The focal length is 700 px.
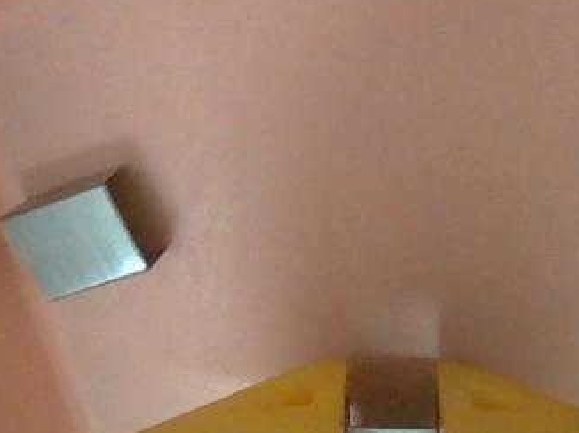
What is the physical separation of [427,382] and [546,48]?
0.048 metres

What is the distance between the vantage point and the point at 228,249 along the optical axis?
0.094 m

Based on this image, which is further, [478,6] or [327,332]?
[327,332]

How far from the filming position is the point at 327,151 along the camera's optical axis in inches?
3.36

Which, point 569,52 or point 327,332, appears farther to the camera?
point 327,332

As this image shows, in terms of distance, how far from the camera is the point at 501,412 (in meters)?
0.075

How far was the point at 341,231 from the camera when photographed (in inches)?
3.53

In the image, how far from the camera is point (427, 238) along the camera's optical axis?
0.088 meters

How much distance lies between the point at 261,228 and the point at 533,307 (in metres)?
0.037

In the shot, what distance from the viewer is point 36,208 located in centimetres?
9.0

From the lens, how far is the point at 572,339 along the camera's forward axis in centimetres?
8.9

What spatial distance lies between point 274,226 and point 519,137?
33 millimetres

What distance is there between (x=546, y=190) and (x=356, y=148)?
0.024 m

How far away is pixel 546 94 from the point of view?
3.01 inches

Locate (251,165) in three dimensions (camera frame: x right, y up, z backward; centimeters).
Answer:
(-0.5, 0.6, -8.8)

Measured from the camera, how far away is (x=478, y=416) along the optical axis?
0.075 meters

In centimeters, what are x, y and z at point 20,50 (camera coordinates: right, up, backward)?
(-3.2, 2.0, -8.7)

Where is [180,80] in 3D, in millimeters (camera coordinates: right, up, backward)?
(-13, 16, -85)

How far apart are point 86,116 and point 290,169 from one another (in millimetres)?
26
